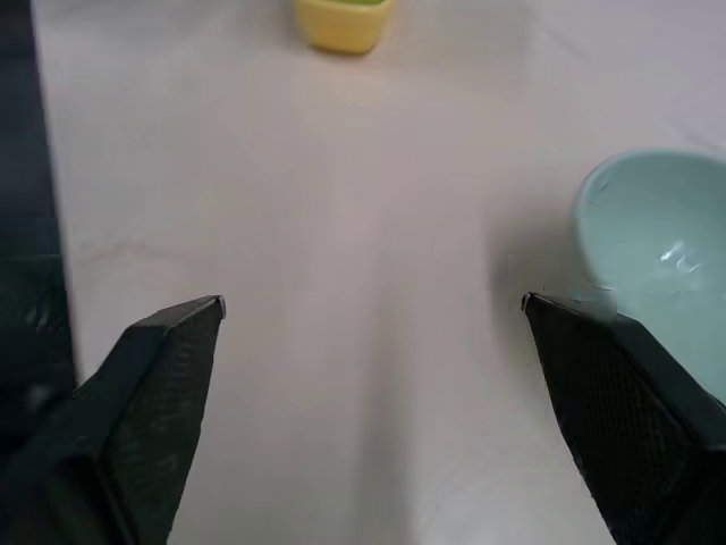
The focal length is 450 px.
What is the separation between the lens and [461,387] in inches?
7.22

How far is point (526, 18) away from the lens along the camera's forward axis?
0.338 meters

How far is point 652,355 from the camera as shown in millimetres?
67

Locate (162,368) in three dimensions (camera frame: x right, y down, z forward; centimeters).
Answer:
(-3.0, 1.5, 6.9)

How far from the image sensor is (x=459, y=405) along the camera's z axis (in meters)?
0.179

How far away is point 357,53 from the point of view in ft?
0.986

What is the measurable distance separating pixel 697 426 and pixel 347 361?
0.139 meters

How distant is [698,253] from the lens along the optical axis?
0.212 metres

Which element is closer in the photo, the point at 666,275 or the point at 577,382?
the point at 577,382

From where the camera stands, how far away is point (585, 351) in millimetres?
78

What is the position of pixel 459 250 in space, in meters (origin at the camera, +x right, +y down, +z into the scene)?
(0.052, -0.011, 0.226)

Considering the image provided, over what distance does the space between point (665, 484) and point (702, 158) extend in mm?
183

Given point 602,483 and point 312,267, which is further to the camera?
point 312,267

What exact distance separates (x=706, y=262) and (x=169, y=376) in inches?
9.49

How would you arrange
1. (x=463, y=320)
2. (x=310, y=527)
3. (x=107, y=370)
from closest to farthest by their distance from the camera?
(x=107, y=370)
(x=310, y=527)
(x=463, y=320)

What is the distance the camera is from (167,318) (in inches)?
3.11

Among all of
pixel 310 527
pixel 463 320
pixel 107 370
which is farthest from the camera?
pixel 463 320

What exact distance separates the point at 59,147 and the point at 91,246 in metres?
0.078

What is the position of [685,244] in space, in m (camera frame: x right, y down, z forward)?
(0.159, -0.013, 0.214)

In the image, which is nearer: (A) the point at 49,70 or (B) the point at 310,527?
(B) the point at 310,527

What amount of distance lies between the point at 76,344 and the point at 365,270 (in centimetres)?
12.5

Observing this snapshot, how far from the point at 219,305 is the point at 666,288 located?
213mm

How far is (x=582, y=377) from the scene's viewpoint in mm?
79
